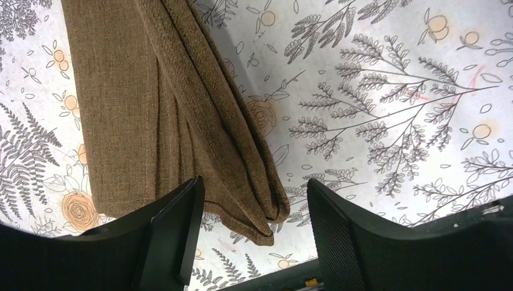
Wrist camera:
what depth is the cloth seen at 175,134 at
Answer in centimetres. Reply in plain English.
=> The cloth seen at 175,134 lies at roughly 18.4 cm from the camera.
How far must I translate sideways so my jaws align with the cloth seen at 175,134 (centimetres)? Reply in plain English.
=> For the fingers to line up with the cloth seen at 175,134, the hand should shift 5.6 cm left.
